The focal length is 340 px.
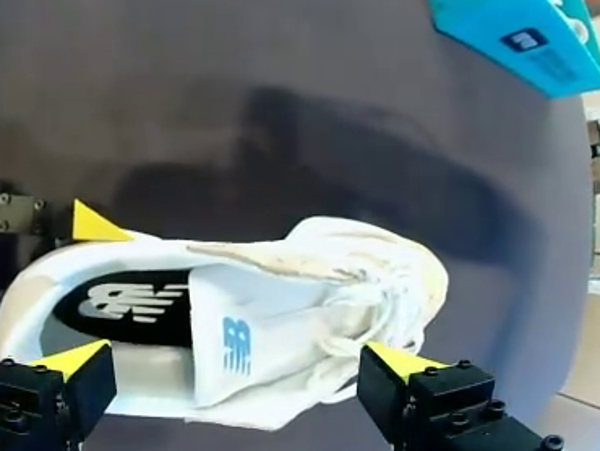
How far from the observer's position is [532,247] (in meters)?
0.433

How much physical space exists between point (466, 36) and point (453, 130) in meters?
0.128

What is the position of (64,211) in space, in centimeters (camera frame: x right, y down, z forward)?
(-11.6, -0.7, 14.0)

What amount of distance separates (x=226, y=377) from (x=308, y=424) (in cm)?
18.4

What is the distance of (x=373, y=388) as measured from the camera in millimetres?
101

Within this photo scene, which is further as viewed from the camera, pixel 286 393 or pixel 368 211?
pixel 368 211

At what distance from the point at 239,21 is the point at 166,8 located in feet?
0.186

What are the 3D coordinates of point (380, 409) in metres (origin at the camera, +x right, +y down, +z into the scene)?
(0.027, 0.057, 0.095)

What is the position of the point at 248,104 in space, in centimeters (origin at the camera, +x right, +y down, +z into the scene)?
(-3.4, -8.7, 23.2)

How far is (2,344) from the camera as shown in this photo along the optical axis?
0.081 metres

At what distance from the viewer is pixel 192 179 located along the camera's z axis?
21.6 centimetres

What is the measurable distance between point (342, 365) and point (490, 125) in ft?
1.165

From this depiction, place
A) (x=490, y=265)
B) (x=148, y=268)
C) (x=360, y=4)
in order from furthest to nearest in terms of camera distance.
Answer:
(x=490, y=265) > (x=360, y=4) > (x=148, y=268)

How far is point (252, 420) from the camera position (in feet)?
0.408

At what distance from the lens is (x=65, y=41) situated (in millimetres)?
169

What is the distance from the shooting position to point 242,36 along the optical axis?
22.7cm

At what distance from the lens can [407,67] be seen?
11.85 inches

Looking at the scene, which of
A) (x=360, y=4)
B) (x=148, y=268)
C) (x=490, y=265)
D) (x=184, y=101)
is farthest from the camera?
(x=490, y=265)

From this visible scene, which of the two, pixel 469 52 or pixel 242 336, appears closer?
pixel 242 336

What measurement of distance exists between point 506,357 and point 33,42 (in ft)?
2.140

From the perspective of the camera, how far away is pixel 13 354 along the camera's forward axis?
3.25 inches

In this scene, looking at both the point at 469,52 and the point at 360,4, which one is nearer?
the point at 360,4

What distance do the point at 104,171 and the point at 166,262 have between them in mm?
104
